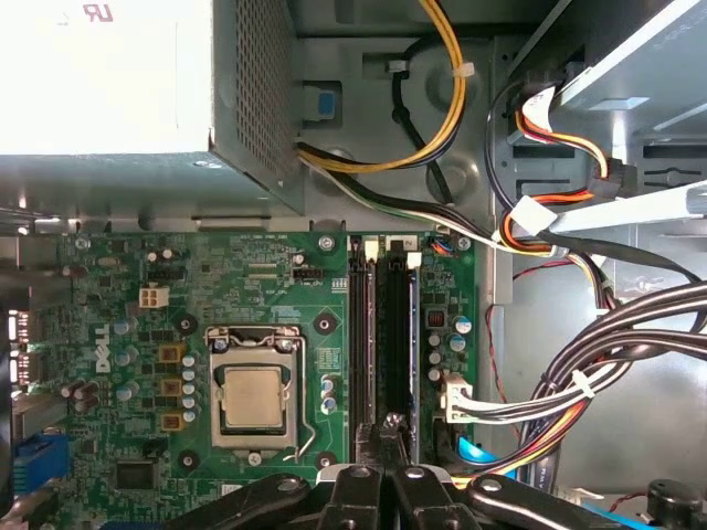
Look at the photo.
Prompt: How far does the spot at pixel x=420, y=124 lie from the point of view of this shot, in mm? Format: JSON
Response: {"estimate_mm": 245}

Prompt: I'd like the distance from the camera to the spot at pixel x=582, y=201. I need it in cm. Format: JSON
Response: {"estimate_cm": 18.1}

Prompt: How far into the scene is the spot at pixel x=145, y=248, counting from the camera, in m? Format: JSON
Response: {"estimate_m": 0.239}

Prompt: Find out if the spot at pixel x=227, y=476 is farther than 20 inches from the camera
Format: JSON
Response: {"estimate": false}

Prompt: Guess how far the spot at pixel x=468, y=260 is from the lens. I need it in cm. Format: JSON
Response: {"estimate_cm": 23.6}

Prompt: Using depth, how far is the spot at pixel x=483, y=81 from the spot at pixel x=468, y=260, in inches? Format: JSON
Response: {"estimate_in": 4.0}

